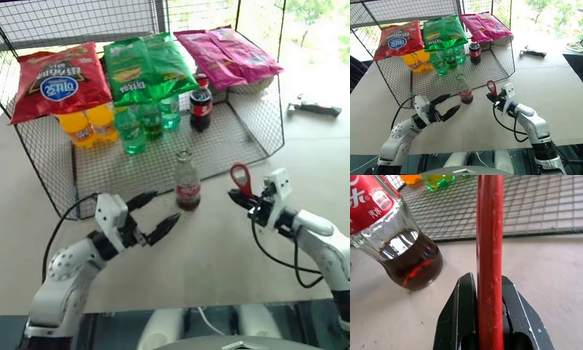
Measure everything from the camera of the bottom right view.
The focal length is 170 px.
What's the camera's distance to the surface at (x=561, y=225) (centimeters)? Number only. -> 15
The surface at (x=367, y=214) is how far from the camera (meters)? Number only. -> 0.12
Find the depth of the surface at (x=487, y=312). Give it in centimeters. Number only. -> 5
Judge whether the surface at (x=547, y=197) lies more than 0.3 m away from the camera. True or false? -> false
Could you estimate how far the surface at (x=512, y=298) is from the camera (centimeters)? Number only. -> 7
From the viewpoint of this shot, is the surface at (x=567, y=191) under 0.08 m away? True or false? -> false
